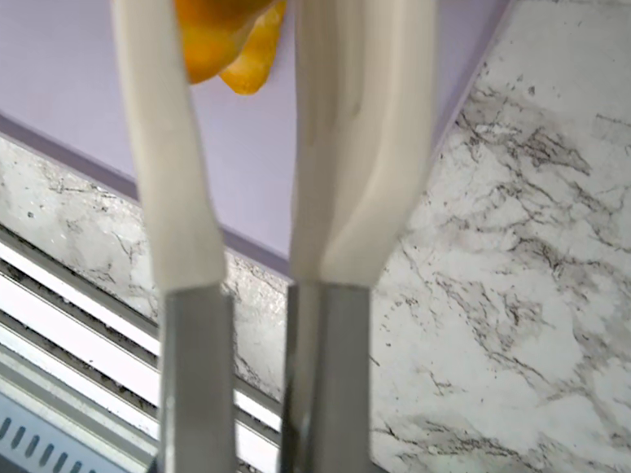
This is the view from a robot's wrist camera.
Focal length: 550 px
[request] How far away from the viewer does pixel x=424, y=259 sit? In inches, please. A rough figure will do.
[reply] Depth: 13 in.
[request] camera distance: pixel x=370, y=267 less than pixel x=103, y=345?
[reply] yes
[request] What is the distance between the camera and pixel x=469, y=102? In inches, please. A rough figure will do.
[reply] It's 12 in away.
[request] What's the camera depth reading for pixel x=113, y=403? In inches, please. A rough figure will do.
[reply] Close to 14 in.
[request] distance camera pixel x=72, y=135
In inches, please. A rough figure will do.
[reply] Somewhere near 12 in.
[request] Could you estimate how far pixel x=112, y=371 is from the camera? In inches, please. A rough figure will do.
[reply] I'd estimate 14 in.
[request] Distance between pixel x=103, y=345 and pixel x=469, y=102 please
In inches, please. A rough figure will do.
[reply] My estimate is 10 in.
